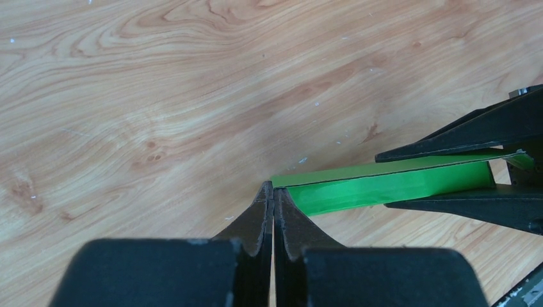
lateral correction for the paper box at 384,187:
right
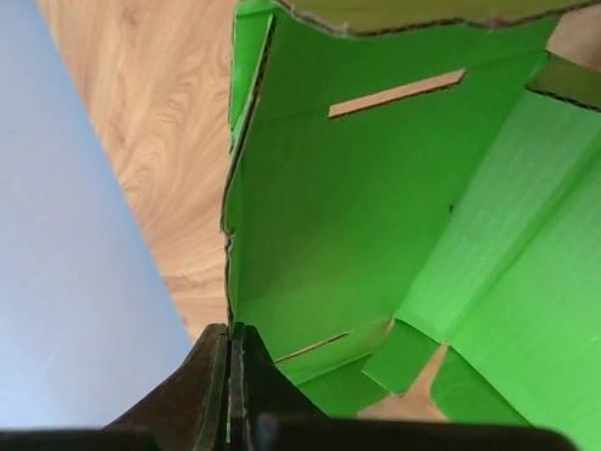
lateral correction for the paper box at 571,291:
right
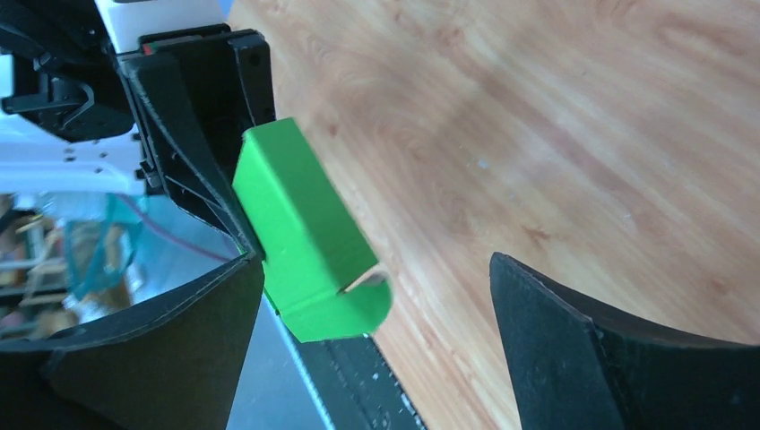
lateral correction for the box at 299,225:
left
